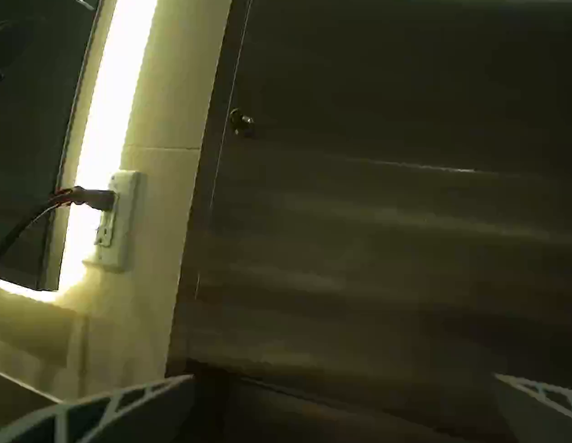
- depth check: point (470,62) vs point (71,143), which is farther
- Point (71,143).
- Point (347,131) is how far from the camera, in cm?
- Approximately 43.0 cm.
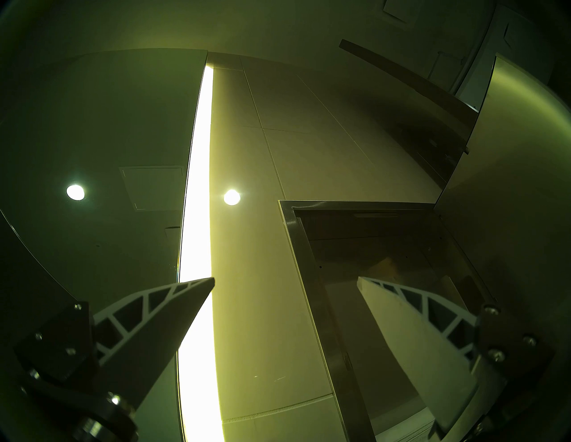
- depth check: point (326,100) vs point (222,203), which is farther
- Point (326,100).
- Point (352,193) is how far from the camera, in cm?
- Approximately 50.5 cm.
